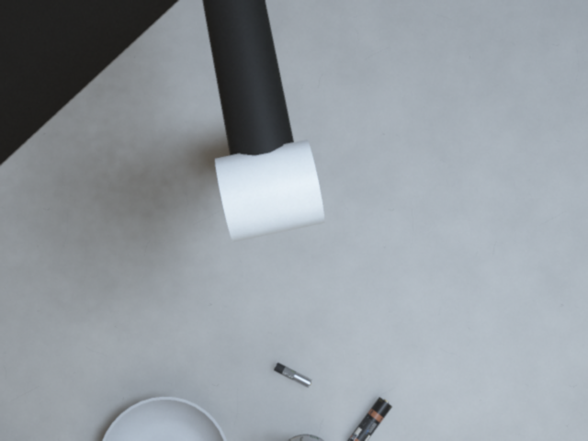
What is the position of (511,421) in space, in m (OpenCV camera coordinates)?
(0.247, 0.228, 0.941)

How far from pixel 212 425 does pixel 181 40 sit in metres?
0.459

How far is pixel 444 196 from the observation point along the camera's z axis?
98.2 centimetres

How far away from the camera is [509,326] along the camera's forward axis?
957mm

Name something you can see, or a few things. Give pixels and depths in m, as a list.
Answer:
- battery (371, 421): 0.924 m

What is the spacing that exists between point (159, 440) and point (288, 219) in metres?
0.531

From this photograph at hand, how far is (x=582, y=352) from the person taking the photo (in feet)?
3.124

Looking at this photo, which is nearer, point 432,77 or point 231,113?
point 231,113

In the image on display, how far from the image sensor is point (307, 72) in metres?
1.006

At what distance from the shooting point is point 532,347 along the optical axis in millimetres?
953

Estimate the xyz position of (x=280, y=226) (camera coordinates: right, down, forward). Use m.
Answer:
(-0.008, 0.004, 0.496)

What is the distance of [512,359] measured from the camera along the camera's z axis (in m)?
0.951

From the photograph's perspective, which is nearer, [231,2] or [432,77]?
[231,2]

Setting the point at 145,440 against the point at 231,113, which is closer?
the point at 231,113

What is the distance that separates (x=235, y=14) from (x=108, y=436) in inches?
21.84

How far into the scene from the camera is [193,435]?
0.936 m

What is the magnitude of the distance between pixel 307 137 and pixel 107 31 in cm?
92.8

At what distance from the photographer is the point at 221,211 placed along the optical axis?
98.0cm
